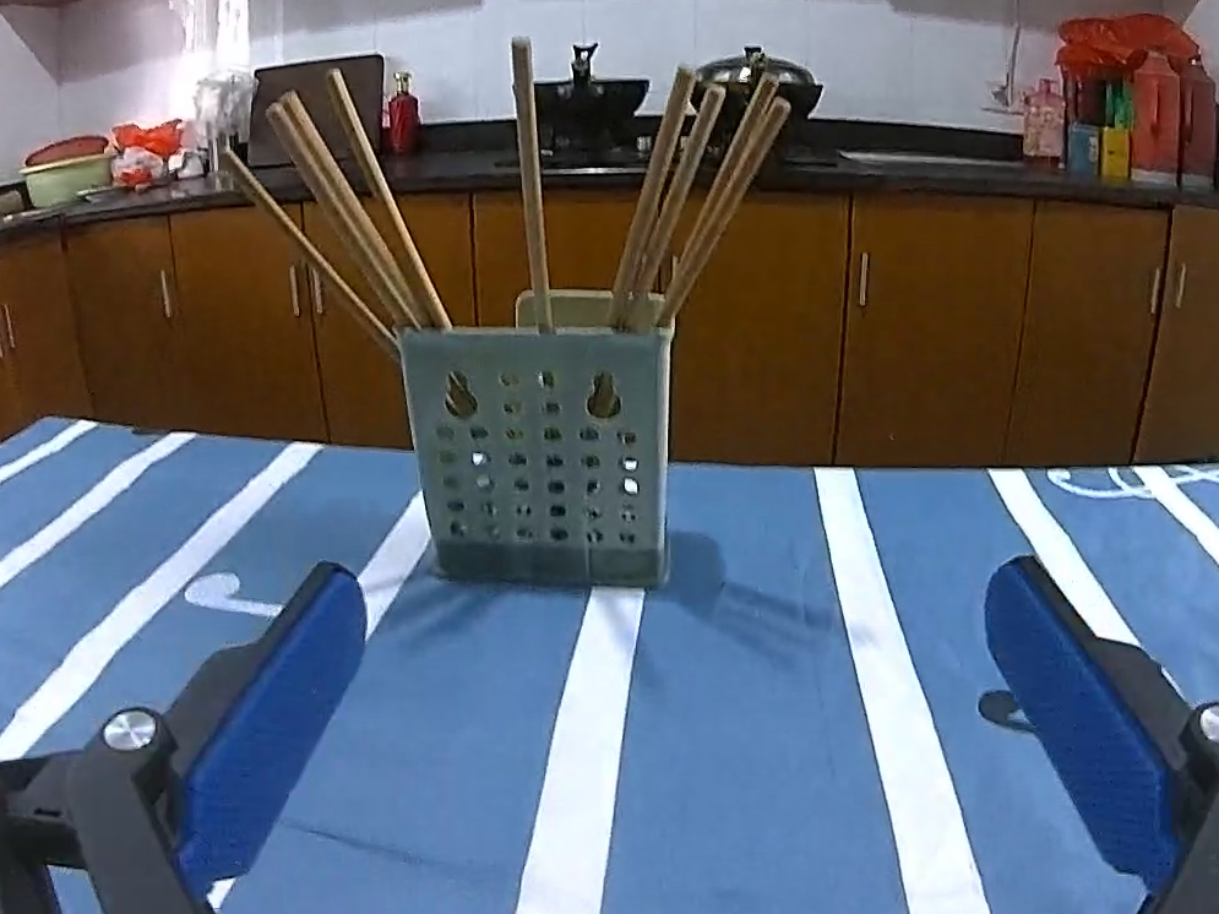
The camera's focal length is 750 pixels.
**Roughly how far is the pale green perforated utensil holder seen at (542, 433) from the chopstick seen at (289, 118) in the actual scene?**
approx 18 centimetres

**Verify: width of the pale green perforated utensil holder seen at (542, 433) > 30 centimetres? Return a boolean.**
false

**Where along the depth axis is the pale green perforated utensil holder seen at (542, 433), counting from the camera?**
Maybe 35 centimetres.

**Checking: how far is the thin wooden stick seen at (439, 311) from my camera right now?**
That's 33 centimetres.

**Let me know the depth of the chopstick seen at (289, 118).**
Roughly 26 centimetres.

